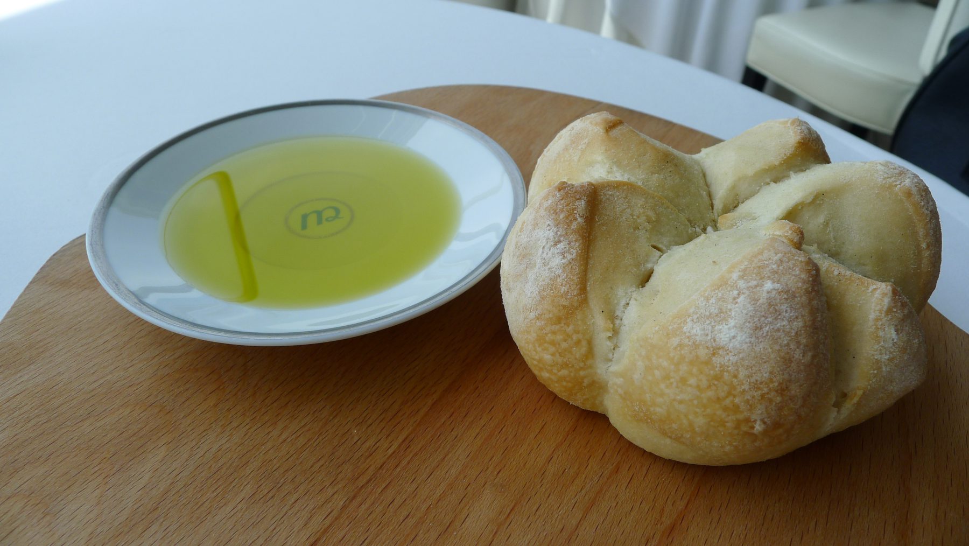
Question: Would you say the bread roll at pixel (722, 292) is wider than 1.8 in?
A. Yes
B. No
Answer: A. Yes

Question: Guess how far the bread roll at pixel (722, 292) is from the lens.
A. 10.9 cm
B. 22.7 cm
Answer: B. 22.7 cm

